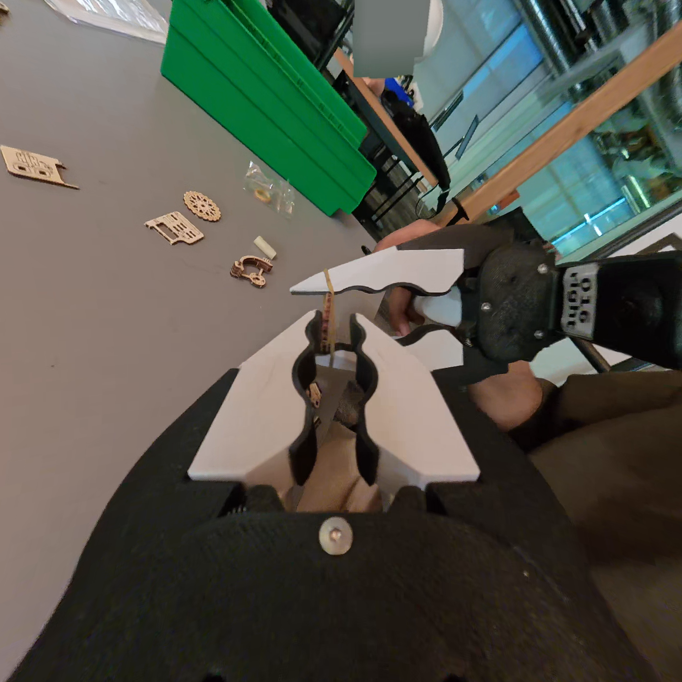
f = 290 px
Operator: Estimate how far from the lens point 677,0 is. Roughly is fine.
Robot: 87 in
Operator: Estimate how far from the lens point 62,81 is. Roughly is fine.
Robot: 9 in
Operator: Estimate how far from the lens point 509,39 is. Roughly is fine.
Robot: 194 in
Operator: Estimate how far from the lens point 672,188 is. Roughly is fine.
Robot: 138 in
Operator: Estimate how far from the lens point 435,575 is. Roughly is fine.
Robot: 2 in
